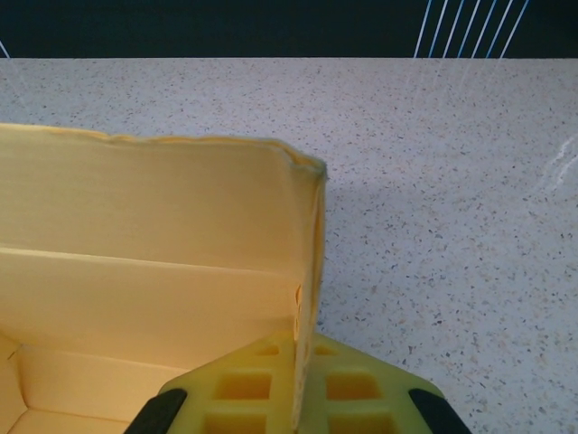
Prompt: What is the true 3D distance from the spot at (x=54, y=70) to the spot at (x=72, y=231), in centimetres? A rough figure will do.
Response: That's roughly 42 centimetres.

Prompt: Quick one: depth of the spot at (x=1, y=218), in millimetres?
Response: Roughly 99 millimetres from the viewpoint.

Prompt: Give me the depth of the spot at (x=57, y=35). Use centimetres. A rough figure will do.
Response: 41 centimetres from the camera.

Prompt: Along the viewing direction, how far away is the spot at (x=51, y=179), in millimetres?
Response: It's about 85 millimetres away.

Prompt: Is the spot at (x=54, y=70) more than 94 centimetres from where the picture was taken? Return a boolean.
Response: False

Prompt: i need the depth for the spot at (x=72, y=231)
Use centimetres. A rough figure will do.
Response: 10 centimetres from the camera.

